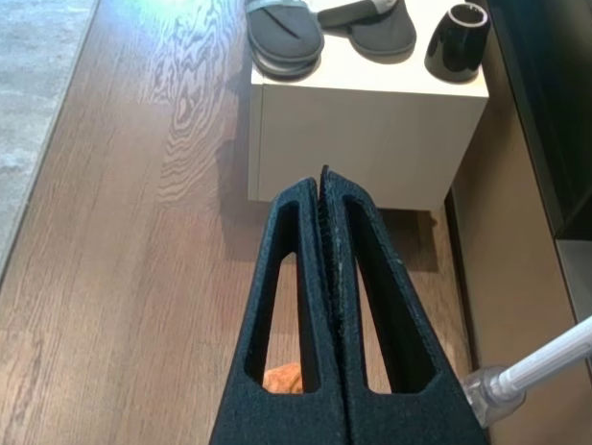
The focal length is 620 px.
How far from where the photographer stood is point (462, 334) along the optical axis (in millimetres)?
1220

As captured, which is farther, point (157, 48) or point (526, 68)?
point (157, 48)

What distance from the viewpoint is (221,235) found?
1294 mm

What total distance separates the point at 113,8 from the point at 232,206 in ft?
2.557

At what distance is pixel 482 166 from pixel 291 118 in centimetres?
39.5

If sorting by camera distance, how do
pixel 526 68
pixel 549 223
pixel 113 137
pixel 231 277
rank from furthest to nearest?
pixel 113 137
pixel 231 277
pixel 526 68
pixel 549 223

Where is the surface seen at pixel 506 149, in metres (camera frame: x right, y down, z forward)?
(0.361, -0.127, 1.082)

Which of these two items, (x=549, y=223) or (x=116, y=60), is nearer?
(x=549, y=223)

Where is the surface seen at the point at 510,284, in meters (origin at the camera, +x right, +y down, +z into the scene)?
(0.351, 0.104, 1.030)

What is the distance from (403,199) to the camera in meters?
1.223

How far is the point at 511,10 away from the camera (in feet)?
3.597

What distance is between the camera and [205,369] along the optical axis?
1.117 m

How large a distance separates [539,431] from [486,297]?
0.967 ft

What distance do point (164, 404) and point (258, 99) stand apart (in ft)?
1.821

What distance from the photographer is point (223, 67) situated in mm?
1608

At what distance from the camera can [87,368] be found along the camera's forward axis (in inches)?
42.98

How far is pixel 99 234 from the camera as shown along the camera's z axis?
126.4 cm

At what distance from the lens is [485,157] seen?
1.166 metres

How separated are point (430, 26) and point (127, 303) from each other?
76.7 cm

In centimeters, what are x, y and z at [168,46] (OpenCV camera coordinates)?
(-35.3, -47.4, 163.7)

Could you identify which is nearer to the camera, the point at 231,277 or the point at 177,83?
the point at 231,277

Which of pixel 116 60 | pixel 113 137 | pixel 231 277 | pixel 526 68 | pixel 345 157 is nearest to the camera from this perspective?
pixel 526 68

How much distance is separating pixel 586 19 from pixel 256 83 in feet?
1.604
